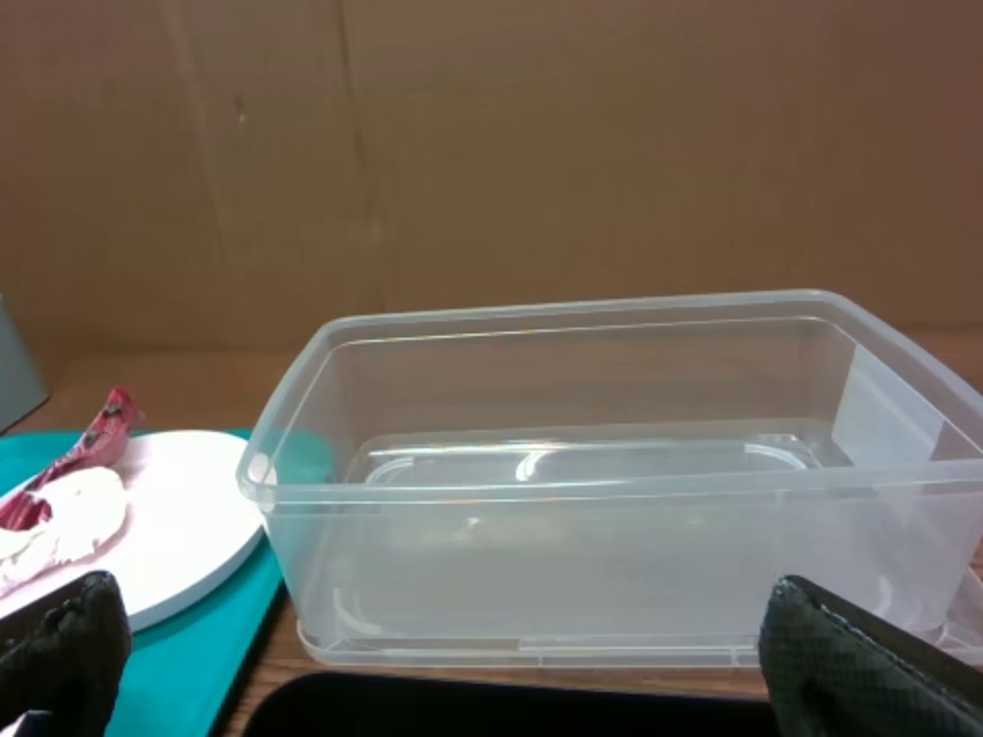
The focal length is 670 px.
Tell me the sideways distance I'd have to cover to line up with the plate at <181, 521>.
16.6 centimeters left
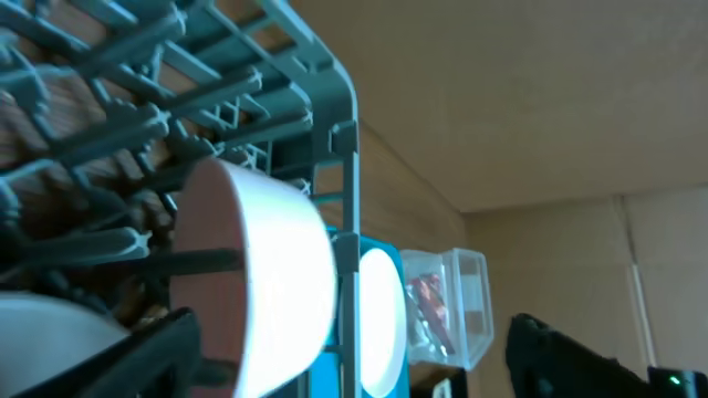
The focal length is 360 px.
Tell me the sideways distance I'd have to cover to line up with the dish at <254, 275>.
3.7 centimeters left
